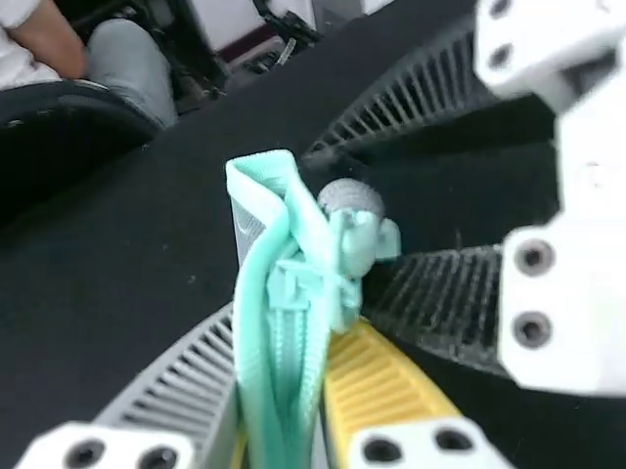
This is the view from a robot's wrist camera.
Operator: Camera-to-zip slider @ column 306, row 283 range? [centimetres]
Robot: 9.8
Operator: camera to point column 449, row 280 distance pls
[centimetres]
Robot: 8.7
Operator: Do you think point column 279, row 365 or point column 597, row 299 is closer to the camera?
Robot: point column 597, row 299
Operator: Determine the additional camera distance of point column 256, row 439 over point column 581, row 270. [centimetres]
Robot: 2.9
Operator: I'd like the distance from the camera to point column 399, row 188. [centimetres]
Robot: 32.5
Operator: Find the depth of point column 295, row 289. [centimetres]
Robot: 9.8
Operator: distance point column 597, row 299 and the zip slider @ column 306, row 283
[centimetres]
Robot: 5.4
